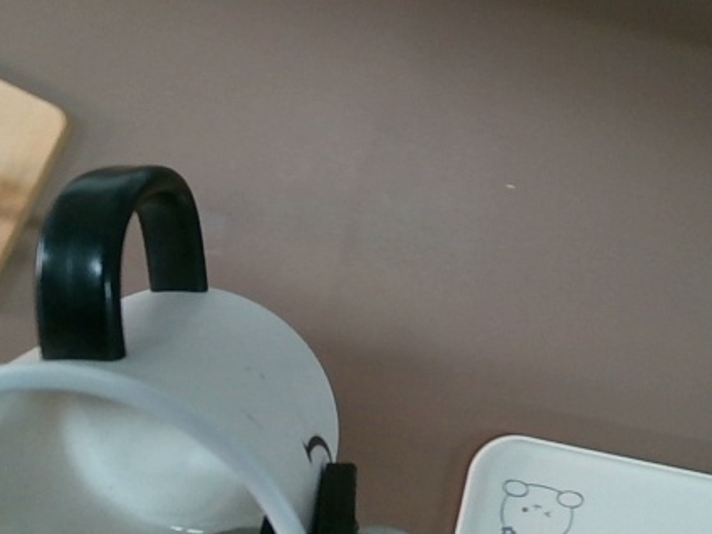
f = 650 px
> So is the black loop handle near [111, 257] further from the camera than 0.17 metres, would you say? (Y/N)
N.
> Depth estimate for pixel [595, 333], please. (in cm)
47.6 centimetres.
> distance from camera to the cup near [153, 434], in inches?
7.9 inches.
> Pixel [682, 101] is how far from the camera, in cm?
47.7 centimetres.
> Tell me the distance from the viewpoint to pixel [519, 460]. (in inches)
18.6 inches.
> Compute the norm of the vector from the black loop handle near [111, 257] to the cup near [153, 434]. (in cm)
9.5 centimetres.
